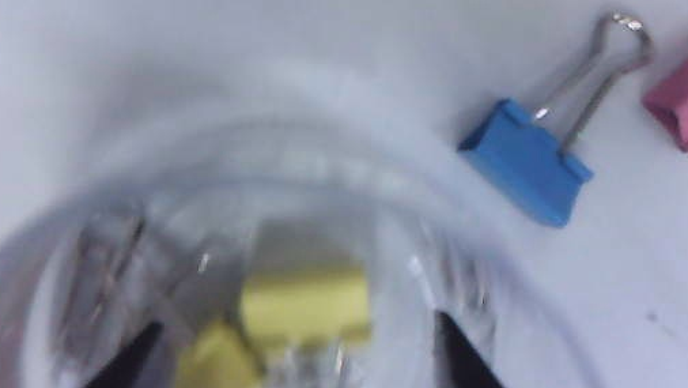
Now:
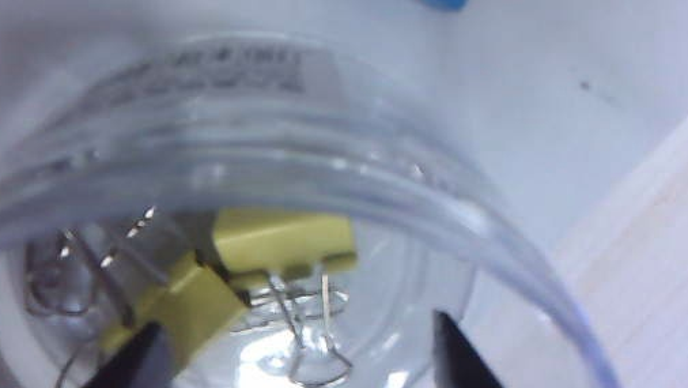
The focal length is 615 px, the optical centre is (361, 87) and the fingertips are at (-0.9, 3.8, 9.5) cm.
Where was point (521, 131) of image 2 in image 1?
[591, 347]
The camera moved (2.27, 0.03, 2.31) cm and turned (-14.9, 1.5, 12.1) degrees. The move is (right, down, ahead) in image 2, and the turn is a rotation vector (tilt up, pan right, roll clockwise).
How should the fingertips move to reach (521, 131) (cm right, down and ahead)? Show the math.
Same point in image 1: (591, 347)
Lens distortion: small
With the camera's turn undone = (591, 347) rotated by (14.9, -1.5, -12.1) degrees = (589, 126)
Shift in x = 589 - 521 = 68 px
Pixels from centre = 589 - 361 = 228 px
Depth = (focal length * move right - pixels from centre * move ahead) / shift = (615 * 2.27 - 228 * 2.31) / 68 = (1396.05 - 526.68) / 68 = 869.37 / 68 = 12.8 cm
Right of the camera = (x - centre x) * depth / focal length = (521 - 361) * 12.8 / 615 = 3.3 cm
Down from the camera = (y - centre y) * depth / focal length = (131 - 87) * 12.8 / 615 = 0.9 cm
Offset = (right, down, depth) - fingertips = (3.3, 0.9, 12.8) - (-0.9, 3.8, 9.5) = (4.2, -2.9, 3.3) cm
Between the fingers? no
